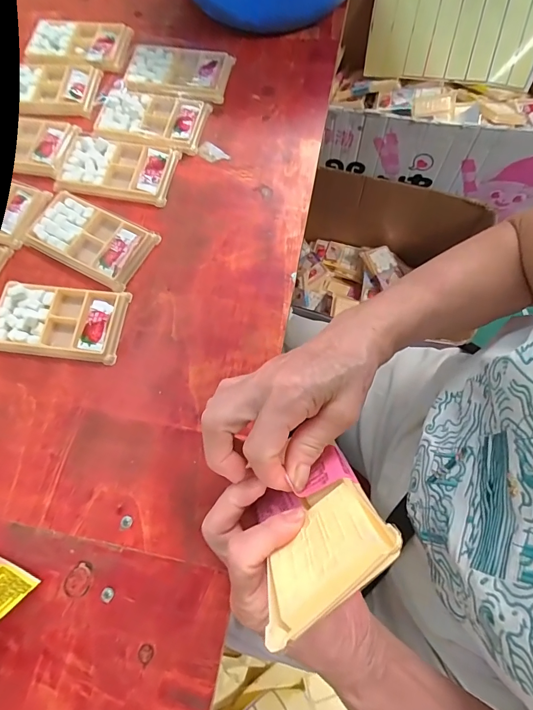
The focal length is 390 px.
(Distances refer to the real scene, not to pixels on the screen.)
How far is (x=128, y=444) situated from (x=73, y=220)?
0.863 feet

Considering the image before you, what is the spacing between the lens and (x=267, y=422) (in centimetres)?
22.4

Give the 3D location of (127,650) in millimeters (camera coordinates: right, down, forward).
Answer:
(-114, 243, 320)

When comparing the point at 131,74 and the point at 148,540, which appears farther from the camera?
the point at 131,74

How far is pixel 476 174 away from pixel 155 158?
566mm

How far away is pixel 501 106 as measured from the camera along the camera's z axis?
73.5 centimetres

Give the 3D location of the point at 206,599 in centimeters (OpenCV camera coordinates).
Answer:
(-5.0, 20.5, 32.7)

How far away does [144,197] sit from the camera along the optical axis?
17.78 inches

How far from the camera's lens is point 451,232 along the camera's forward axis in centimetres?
79.8

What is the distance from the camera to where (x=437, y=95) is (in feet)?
2.427

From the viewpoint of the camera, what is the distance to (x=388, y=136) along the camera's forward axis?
66.0 cm

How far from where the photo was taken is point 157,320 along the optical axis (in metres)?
0.409

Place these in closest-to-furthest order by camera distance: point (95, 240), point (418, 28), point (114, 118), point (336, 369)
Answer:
point (336, 369) → point (95, 240) → point (114, 118) → point (418, 28)

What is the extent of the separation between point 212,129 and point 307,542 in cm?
48.3

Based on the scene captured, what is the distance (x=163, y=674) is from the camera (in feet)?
1.026

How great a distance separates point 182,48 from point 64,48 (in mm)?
163

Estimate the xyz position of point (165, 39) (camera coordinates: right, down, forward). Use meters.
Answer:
(-0.139, -0.433, 0.533)

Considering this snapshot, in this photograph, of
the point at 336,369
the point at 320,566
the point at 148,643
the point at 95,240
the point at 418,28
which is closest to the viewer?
the point at 320,566

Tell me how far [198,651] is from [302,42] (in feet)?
2.322

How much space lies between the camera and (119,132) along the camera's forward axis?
47.3 cm

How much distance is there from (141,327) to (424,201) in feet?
2.017

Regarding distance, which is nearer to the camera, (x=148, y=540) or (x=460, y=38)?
(x=148, y=540)

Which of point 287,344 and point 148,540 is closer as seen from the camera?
point 148,540
